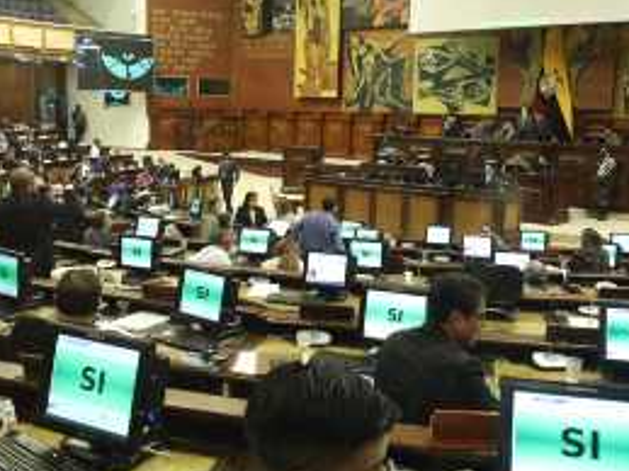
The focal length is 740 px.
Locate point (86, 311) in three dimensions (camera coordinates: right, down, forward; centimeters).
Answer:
(-120, 40, 381)

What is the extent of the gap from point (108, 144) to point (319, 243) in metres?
15.1

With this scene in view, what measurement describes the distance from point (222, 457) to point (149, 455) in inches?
10.4

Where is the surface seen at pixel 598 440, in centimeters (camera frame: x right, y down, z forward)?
(82, 59, 222)

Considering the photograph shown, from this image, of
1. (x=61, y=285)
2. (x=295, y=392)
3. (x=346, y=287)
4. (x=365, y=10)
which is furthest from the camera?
(x=365, y=10)

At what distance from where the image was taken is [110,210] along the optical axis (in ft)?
34.3

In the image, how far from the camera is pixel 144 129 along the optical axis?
66.6ft

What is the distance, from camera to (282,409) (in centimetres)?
138

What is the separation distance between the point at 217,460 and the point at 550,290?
4405 millimetres

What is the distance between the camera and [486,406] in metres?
3.06

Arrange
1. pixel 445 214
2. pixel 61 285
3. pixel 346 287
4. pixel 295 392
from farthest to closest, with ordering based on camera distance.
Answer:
pixel 445 214 → pixel 346 287 → pixel 61 285 → pixel 295 392

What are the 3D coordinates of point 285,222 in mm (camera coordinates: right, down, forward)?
(-401, -181, 9627)

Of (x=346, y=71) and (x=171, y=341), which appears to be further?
(x=346, y=71)

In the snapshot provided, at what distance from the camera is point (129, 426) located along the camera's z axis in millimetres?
2516

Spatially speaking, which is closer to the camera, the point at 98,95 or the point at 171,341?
the point at 171,341

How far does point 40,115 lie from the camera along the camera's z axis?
2185 cm

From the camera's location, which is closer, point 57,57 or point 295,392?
point 295,392

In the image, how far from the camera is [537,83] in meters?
15.6

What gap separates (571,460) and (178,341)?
2614 mm

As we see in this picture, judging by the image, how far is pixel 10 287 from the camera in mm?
4927

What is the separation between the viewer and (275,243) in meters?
7.63

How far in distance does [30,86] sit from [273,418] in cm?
2255

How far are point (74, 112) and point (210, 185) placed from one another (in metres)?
7.17
